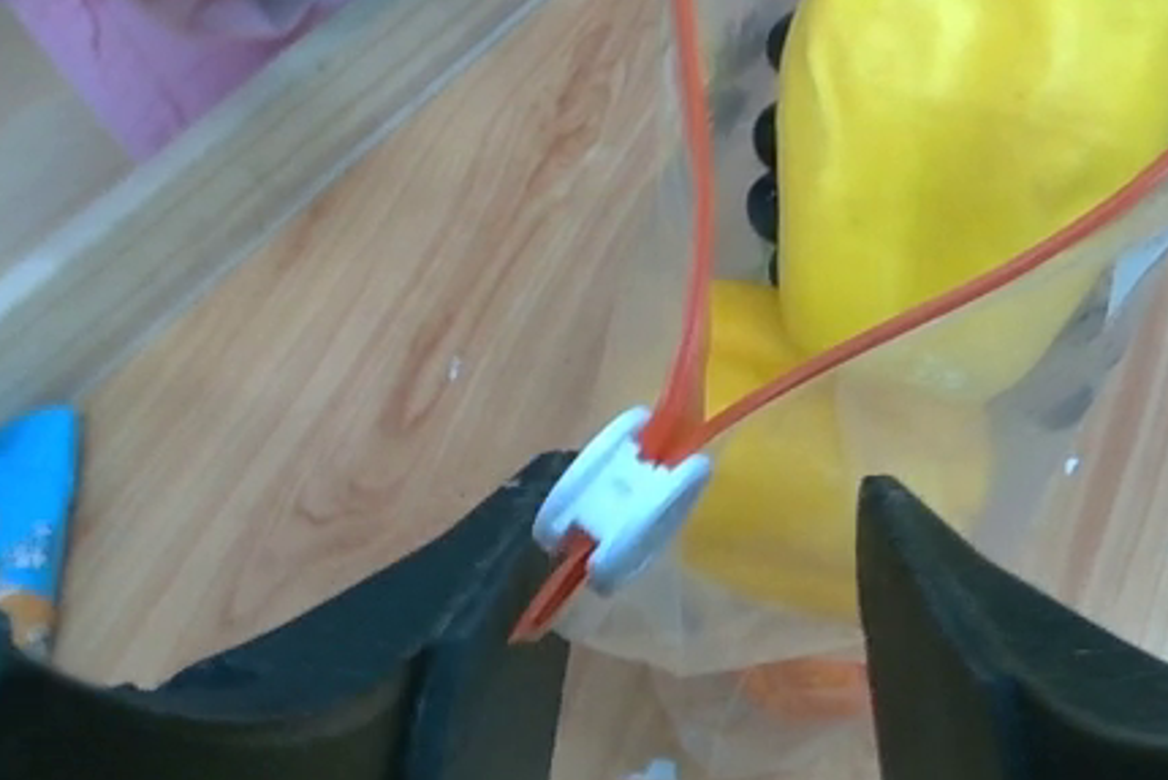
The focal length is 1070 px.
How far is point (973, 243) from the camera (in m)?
0.173
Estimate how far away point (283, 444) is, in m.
0.372
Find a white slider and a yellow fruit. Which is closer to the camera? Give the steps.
White slider: pixel (623, 501), depth: about 12.8 cm
Yellow fruit: pixel (976, 129), depth: about 16.8 cm
Depths: 12.8 < 16.8
Closer to the camera: white slider
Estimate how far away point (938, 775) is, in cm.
9.2
